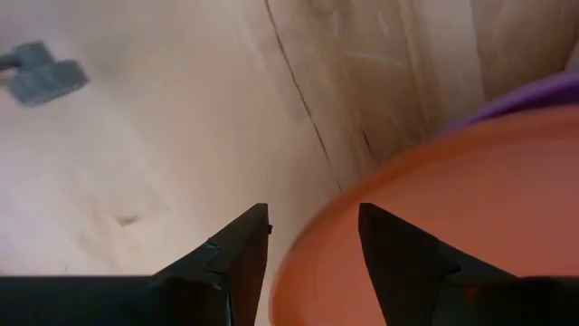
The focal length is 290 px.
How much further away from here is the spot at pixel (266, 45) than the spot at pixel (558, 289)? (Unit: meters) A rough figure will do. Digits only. 0.10
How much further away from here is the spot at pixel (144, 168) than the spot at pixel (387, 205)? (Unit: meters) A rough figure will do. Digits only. 0.04
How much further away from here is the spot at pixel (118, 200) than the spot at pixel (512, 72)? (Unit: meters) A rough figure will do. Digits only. 0.05
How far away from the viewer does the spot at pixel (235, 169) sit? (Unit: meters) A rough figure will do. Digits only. 0.17
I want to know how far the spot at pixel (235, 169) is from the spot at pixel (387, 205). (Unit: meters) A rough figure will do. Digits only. 0.08
